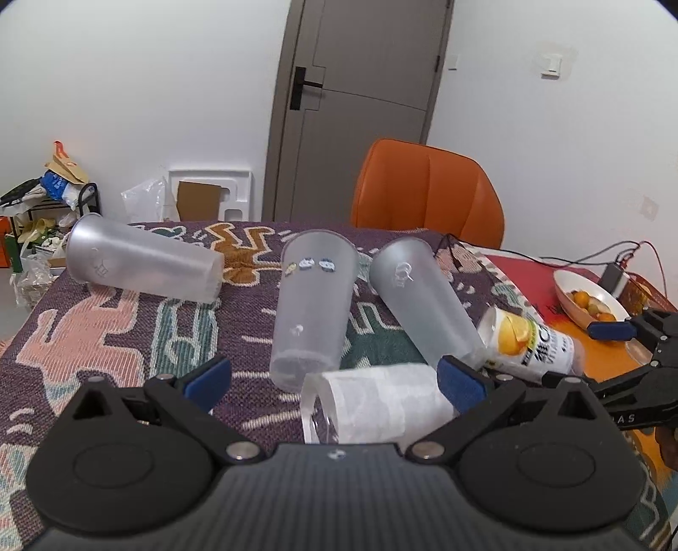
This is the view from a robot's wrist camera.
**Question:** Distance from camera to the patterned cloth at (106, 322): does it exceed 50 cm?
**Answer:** no

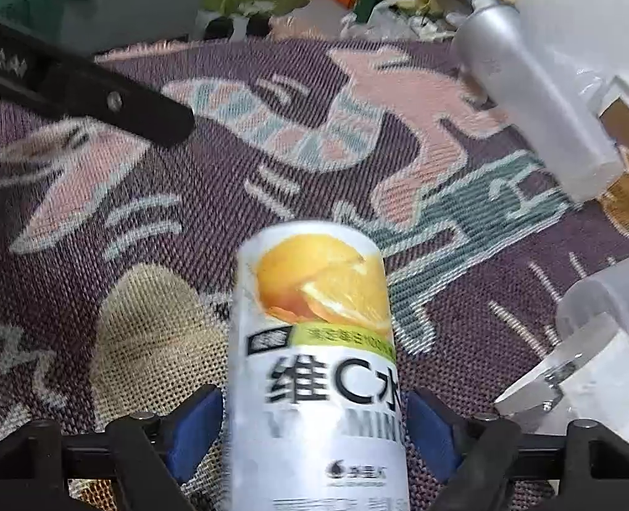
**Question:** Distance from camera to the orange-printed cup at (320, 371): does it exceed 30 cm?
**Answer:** no

